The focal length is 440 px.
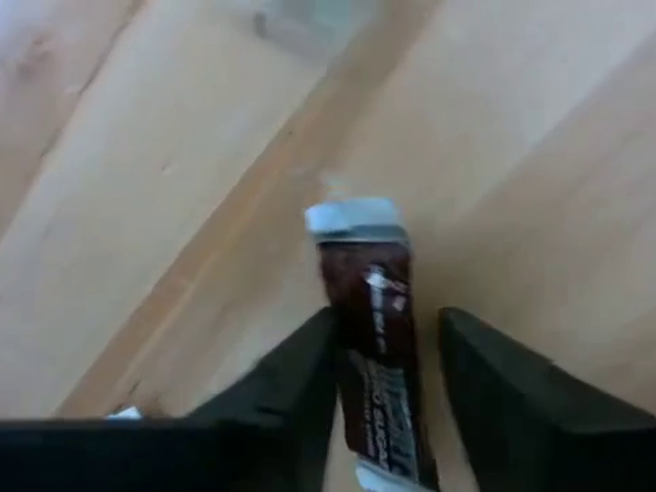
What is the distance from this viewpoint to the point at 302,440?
62mm

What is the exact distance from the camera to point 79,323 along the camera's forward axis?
0.419 ft

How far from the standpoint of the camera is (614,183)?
86mm

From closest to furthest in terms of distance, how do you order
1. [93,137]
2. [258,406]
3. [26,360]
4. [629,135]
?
[258,406] < [629,135] < [93,137] < [26,360]

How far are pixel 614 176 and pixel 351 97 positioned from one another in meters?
0.056

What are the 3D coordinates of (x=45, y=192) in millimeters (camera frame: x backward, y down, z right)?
(-121, -14, -75)

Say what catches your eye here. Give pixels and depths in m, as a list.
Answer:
- dark brown mini bar (376, 340): 0.092 m

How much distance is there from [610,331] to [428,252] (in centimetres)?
4.2

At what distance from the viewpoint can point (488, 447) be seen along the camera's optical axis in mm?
77

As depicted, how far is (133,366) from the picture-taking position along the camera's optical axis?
0.126 meters

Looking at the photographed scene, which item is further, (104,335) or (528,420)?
(104,335)

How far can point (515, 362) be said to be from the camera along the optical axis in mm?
74

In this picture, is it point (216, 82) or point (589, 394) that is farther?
point (216, 82)

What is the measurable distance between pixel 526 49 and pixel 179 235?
0.089 metres

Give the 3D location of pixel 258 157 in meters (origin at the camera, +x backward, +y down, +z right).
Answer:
(-0.104, -0.020, -0.016)

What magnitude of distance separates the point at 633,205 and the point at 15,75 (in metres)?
0.148

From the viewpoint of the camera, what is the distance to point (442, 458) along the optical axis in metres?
0.107

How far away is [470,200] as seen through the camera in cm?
9.4
